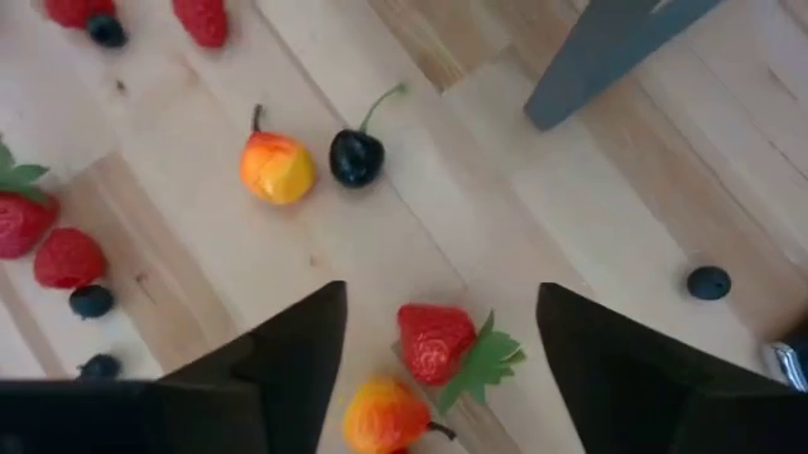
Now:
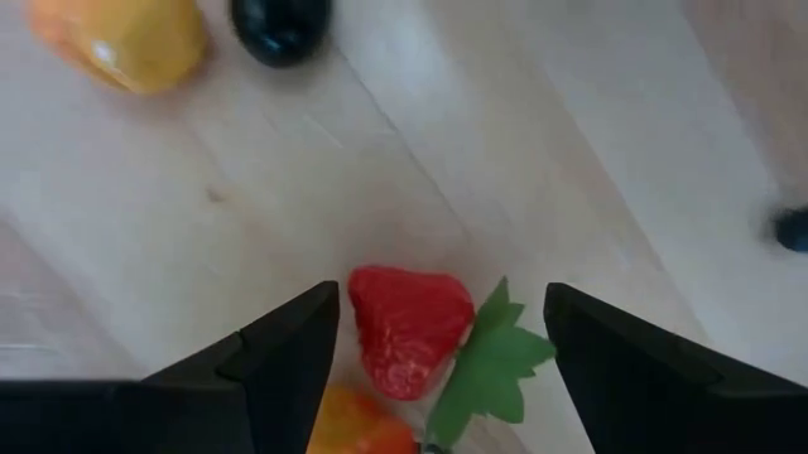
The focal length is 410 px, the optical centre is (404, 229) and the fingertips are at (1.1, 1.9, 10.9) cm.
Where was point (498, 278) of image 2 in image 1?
[487, 310]
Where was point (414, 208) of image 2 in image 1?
[432, 270]
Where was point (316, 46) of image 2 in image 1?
[374, 176]
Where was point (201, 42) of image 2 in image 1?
[313, 177]
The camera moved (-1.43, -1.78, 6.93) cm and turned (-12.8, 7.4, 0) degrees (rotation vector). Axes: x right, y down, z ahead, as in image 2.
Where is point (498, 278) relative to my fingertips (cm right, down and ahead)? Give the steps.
In image 1: (487, 310)
Lens distortion: small
Without the rotation = (487, 310) rotated by (12.8, -7.4, 0) degrees = (432, 217)
Shift in x = 432 - 498 = -66 px
Pixels from centre = 432 - 404 = 28 px
Depth = (focal length * move right - pixels from centre * move ahead) / shift = (410 * (-1.43) - 28 * 6.93) / (-66) = (-586.3 - 194.04) / (-66) = -780.34 / (-66) = 11.8 cm
Right of the camera = (x - centre x) * depth / focal length = (498 - 404) * 11.8 / 410 = 2.7 cm
Down from the camera = (y - centre y) * depth / focal length = (278 - 229) * 11.8 / 410 = 1.4 cm
Offset = (right, down, depth) - fingertips = (2.7, 1.4, 11.8) - (1.1, 1.9, 10.9) = (1.6, -0.5, 0.9) cm
Is that point where the fingertips would close? maybe
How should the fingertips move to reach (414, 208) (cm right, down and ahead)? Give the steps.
In image 1: (432, 270)
Lens distortion: small
Without the rotation = (432, 270) rotated by (12.8, -7.4, 0) degrees = (379, 178)
Shift in x = 379 - 414 = -35 px
Pixels from centre = 379 - 404 = -25 px
Depth = (focal length * move right - pixels from centre * move ahead) / shift = (410 * (-1.43) - (-25) * 6.93) / (-35) = (-586.3 - (-173.25)) / (-35) = -413.05 / (-35) = 11.8 cm
Right of the camera = (x - centre x) * depth / focal length = (414 - 404) * 11.8 / 410 = 0.3 cm
Down from the camera = (y - centre y) * depth / focal length = (208 - 229) * 11.8 / 410 = -0.6 cm
Offset = (right, down, depth) - fingertips = (0.3, -0.6, 11.8) - (1.1, 1.9, 10.9) = (-0.8, -2.5, 0.9) cm
Is that point where the fingertips would close? no
